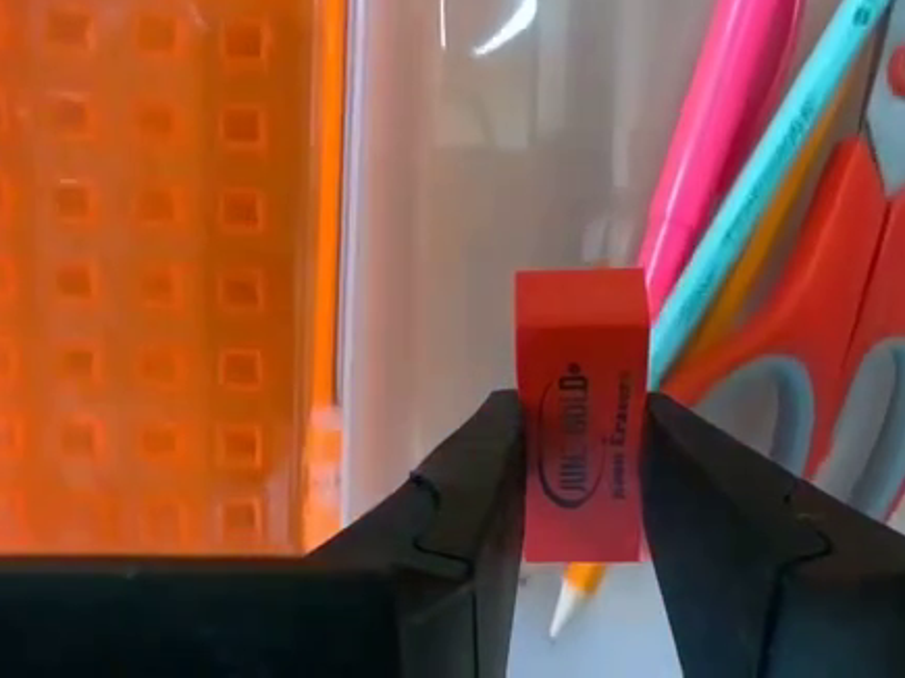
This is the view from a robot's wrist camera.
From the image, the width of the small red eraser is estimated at 1.7 cm.
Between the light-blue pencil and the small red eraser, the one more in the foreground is the small red eraser.
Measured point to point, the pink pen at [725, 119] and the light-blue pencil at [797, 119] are 1.3 cm apart.
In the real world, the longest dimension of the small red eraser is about 4.7 cm.
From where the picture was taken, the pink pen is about 13.0 cm away.
